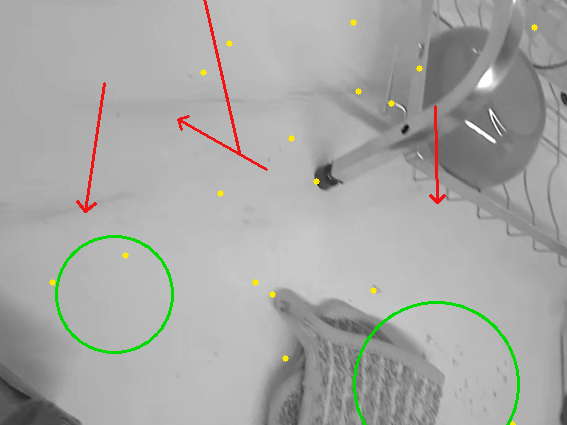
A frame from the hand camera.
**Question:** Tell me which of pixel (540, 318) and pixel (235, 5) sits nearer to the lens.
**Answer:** pixel (235, 5)

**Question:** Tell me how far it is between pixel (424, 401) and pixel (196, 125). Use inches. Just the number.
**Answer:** 9.4

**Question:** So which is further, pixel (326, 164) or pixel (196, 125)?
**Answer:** pixel (326, 164)

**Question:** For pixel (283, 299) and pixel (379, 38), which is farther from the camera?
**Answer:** pixel (379, 38)

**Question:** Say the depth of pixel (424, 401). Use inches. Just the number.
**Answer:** 15.2

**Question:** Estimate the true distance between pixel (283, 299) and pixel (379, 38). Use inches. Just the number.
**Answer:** 8.8

